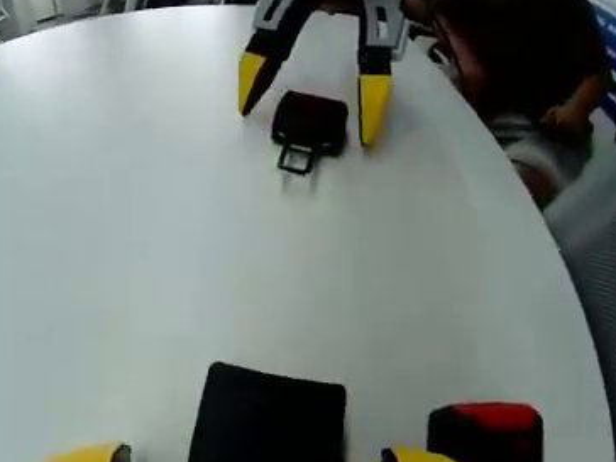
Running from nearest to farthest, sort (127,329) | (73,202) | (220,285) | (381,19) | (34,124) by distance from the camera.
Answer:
(127,329), (220,285), (73,202), (381,19), (34,124)

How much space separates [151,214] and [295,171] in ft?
0.309

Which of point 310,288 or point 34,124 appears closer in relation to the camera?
point 310,288

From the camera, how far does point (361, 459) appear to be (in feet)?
0.412

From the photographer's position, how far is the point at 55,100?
0.911ft

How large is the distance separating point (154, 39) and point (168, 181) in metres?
0.307

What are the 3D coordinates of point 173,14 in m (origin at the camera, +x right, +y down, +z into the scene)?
(-0.203, -0.370, 0.488)

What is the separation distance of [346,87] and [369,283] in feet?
0.743

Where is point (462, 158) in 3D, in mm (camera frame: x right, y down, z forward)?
(134, -65, 286)

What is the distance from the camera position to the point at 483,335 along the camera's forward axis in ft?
0.573

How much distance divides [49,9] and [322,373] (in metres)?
4.617

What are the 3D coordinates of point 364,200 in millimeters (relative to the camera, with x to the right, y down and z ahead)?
(36, -20, 226)

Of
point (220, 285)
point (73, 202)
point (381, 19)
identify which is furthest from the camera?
point (381, 19)

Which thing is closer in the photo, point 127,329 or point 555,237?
point 127,329

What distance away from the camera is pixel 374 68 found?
227 mm

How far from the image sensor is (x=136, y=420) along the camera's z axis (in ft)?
0.393

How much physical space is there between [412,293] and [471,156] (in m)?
0.172

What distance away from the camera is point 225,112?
0.274 m

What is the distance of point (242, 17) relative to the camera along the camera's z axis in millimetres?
480

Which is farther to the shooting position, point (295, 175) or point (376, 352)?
point (295, 175)

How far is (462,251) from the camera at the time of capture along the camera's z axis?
213mm

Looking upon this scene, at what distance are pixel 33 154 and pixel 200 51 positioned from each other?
0.226 metres

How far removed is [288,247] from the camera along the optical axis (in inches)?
7.55
